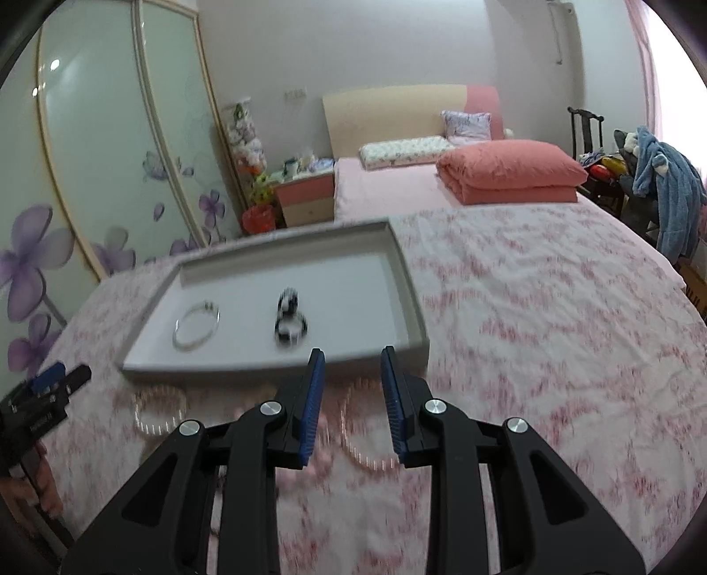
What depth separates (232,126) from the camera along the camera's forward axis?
1.710 metres

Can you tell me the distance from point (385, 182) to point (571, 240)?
1.286m

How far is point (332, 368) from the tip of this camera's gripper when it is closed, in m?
0.065

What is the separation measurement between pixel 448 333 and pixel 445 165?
4.493 feet

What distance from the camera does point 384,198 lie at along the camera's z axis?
4.214ft

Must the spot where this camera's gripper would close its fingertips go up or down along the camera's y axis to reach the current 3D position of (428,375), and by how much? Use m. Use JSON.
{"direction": "down", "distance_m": 0.031}

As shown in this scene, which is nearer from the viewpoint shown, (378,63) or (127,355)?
(127,355)

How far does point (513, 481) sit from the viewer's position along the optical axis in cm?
4.3

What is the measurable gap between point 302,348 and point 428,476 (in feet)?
0.498

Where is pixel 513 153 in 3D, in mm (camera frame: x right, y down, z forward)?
(723, -602, 970)

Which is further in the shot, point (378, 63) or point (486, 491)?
point (378, 63)

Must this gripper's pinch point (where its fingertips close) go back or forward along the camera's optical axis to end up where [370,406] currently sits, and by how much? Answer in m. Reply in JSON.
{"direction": "forward", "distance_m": 0.056}

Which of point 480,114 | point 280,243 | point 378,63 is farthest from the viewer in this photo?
point 480,114

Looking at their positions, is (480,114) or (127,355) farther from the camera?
(480,114)

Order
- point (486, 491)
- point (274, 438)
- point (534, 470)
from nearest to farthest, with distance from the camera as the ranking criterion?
1. point (534, 470)
2. point (274, 438)
3. point (486, 491)

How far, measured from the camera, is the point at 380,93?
171.7cm

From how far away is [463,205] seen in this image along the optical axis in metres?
1.117

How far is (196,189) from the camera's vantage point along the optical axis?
1.530m

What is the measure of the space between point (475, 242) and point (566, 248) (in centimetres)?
14.0

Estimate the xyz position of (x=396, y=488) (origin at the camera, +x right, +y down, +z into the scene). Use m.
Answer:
(0.027, 0.124, 0.134)

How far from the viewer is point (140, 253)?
3.370ft

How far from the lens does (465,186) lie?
3.607 feet

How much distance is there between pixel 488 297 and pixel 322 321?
0.548ft

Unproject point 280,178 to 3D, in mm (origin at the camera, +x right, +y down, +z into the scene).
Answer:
(-553, -833, 1921)

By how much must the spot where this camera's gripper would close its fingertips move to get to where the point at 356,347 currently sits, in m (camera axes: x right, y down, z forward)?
(0.002, 0.015, 0.101)

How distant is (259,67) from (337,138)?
93.3 centimetres

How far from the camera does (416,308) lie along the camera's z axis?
21.8cm
